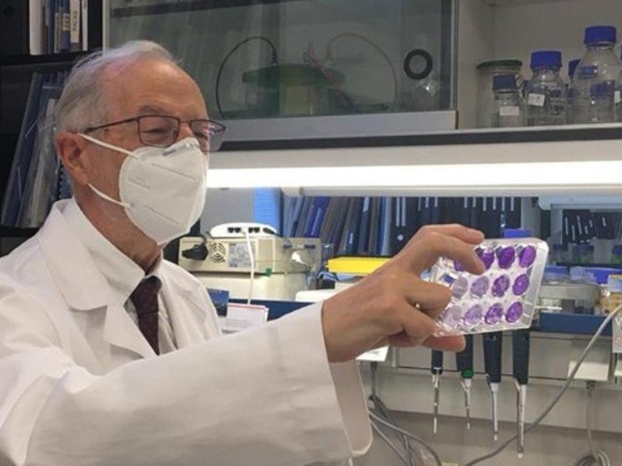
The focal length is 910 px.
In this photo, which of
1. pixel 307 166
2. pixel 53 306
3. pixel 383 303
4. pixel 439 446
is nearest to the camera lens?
pixel 383 303

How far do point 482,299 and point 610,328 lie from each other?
57cm

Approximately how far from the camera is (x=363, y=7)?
1.81 meters

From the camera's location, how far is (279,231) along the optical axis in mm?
2122

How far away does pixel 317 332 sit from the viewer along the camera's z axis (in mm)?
822

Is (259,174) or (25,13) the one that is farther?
(25,13)

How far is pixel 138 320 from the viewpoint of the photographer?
1.33 m

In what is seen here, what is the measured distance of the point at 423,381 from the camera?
1839mm

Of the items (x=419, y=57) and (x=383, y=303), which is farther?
(x=419, y=57)

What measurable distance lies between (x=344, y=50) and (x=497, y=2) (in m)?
0.33

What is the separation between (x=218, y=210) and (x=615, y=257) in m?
0.90

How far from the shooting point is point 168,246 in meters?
2.04

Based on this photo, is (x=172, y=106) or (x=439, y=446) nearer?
(x=172, y=106)

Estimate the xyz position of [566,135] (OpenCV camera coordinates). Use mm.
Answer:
(384, -147, 1382)

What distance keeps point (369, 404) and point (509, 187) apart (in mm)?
524

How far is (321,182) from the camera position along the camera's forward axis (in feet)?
5.80

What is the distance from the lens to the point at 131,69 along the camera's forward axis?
50.0 inches

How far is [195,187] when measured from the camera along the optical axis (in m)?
1.31

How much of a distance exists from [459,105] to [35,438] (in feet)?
3.27

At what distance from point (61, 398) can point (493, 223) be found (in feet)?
4.01

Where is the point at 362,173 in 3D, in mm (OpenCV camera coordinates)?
(91, -106, 1622)

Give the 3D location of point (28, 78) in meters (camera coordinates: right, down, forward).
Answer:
(-0.70, -0.38, 2.24)

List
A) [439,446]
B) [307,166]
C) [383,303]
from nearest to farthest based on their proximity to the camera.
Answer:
[383,303] < [307,166] < [439,446]
